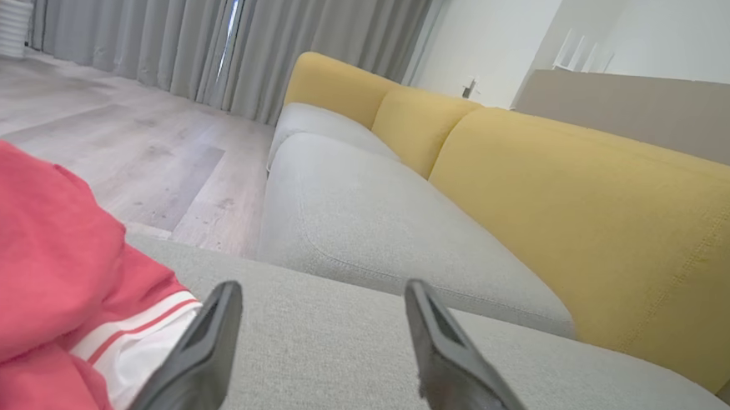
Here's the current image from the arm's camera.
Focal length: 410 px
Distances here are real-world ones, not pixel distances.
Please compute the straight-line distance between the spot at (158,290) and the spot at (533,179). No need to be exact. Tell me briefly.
It comes to 105 cm.

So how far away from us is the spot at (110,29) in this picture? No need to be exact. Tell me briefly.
Depth: 314 cm.

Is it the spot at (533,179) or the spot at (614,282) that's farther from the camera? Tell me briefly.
Probably the spot at (533,179).

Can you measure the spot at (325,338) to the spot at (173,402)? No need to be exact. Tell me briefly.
Close to 27 cm.

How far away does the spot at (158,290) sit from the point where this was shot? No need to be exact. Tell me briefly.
The camera is 26 cm from the spot at (158,290).

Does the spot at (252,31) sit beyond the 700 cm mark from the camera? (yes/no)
No.

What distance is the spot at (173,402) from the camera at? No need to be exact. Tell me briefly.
Roughly 6 cm.

